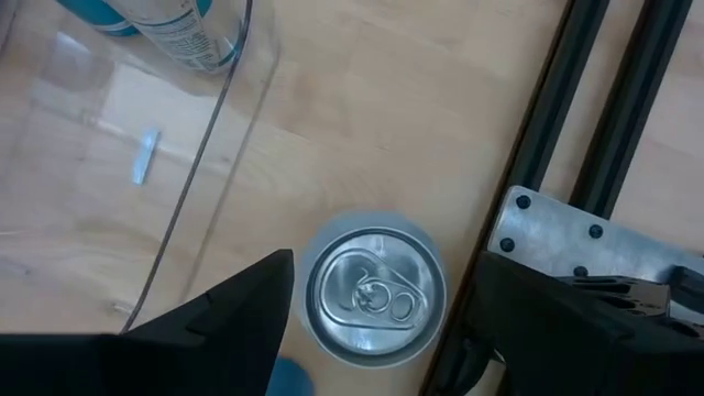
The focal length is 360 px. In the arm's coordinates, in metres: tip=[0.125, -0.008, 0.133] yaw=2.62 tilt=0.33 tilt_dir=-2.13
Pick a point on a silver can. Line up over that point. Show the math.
Silver can: at (374, 288)
Spot straight below the gripper: (381, 246)
Error right in the image ~ -0.002 m
Error up in the image ~ -0.016 m
Image right, in the arm's axes = (cos(yaw), sin(yaw)) = (cos(2.62), sin(2.62)) = (-0.867, 0.498)
Image up, in the arm's axes = (-sin(yaw), cos(yaw)) = (-0.498, -0.867)
Move = error right * image right + error up * image up = -0.002 * (-0.867, 0.498) + (-0.016) * (-0.498, -0.867) = (0.010, 0.013) m
Target = tip + move = (0.125, -0.008) + (0.010, 0.013) = (0.135, 0.005) m
Length of the move = sqrt(0.010**2 + 0.013**2) = 0.016 m
Lined up before moving (within 0.02 m)? 0.016 < 0.02, so yes
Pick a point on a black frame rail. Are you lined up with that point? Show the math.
Black frame rail: at (634, 109)
Spot straight below the gripper: (381, 246)
Error right in the image ~ 0.190 m
Error up in the image ~ 0.080 m
Image right, in the arm's axes = (cos(yaw), sin(yaw)) = (cos(2.62), sin(2.62)) = (-0.867, 0.498)
Image up, in the arm's axes = (-sin(yaw), cos(yaw)) = (-0.498, -0.867)
Move = error right * image right + error up * image up = 0.190 * (-0.867, 0.498) + 0.080 * (-0.498, -0.867) = (-0.205, 0.025) m
Target = tip + move = (0.125, -0.008) + (-0.205, 0.025) = (-0.080, 0.017) m
Length of the move = sqrt((-0.205)**2 + 0.025**2) = 0.207 m
Lined up (within 0.02 m)? 0.207 >= 0.02, so no
